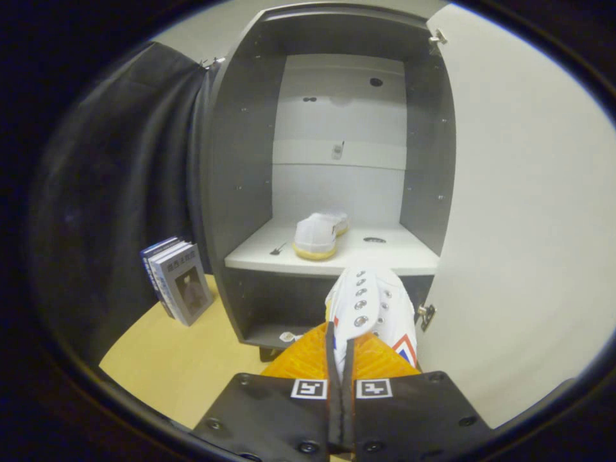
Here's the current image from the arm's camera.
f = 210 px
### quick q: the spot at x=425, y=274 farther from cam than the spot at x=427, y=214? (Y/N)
N

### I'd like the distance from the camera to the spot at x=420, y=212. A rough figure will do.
About 39 cm

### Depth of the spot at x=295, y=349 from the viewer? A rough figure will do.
About 10 cm

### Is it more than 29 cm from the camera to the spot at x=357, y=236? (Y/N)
Y

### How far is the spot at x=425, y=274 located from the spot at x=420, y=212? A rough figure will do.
About 17 cm

